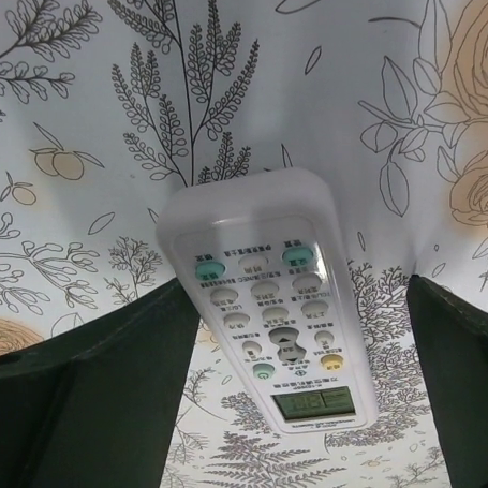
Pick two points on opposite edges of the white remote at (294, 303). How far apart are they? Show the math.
Real size ≈ 4.6 cm
Edges: (206, 322), (351, 291)
Size in pixels = sqrt((351 - 206)^2 + (322 - 291)^2) = 148 px
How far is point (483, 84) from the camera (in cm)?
10.6
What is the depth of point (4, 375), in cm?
6.0
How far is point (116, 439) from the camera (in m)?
0.085
